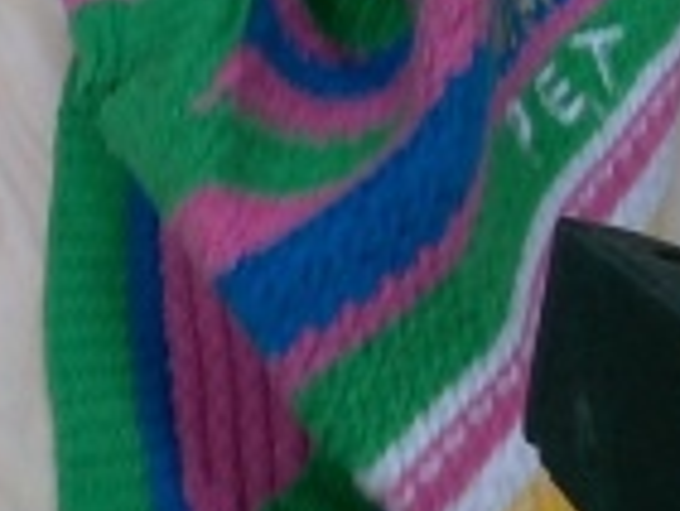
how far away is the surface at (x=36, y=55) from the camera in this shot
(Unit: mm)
About 228 mm
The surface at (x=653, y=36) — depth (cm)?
About 20.4 cm
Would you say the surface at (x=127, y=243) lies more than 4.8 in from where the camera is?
Yes
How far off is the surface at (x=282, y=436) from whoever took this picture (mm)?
About 196 mm
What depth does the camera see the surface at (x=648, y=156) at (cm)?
About 19.8 cm
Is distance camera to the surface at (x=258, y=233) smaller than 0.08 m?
No
